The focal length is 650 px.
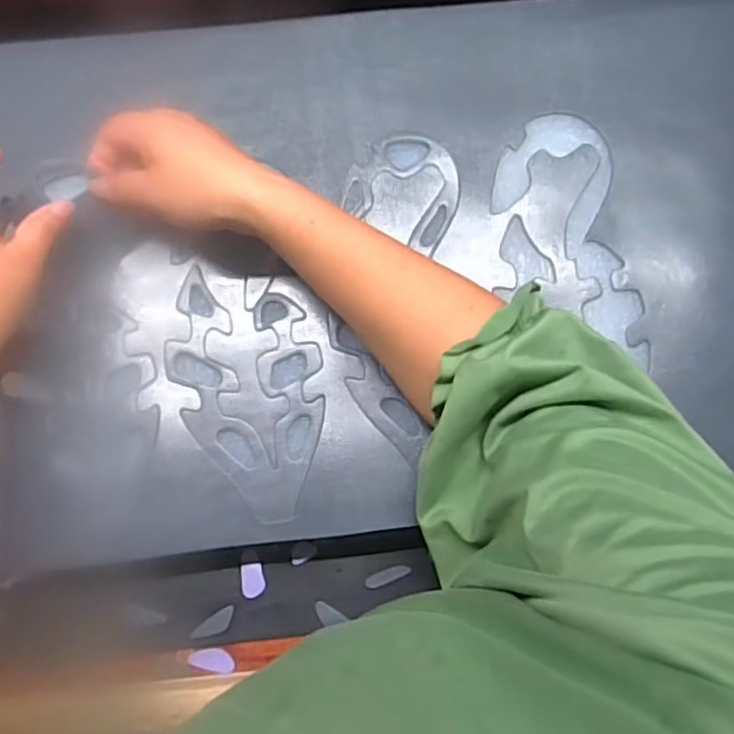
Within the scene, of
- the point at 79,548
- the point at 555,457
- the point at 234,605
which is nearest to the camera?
the point at 555,457

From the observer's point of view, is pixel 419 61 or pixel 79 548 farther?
pixel 419 61

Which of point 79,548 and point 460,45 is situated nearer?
point 79,548

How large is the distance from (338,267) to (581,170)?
0.214m

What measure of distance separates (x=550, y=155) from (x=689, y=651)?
1.182 ft

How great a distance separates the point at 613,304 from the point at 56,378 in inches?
15.22

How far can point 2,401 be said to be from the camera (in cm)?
43.5

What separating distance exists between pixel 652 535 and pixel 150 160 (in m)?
0.333

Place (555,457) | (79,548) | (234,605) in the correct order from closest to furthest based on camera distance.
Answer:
(555,457)
(79,548)
(234,605)

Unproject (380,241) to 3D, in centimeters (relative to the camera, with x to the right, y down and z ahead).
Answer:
(0.8, -7.3, 38.0)

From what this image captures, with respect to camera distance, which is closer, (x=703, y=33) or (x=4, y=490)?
(x=4, y=490)

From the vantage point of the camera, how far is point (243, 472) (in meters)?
0.433

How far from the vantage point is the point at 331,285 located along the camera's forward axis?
0.385 meters

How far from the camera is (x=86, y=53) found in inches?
19.08

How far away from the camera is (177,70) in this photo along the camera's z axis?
486 millimetres

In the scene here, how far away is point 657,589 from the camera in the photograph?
241 mm

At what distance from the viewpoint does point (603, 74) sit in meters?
0.481

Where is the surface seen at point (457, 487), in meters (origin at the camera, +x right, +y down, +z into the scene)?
(0.054, 0.073, 0.393)

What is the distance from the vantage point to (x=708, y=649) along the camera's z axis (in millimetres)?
206

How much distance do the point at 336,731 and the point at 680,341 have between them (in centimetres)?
33.9

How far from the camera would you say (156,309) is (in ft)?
1.467

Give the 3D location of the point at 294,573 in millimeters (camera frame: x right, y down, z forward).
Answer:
(-52, 148, 465)

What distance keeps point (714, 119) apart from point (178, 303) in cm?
40.7
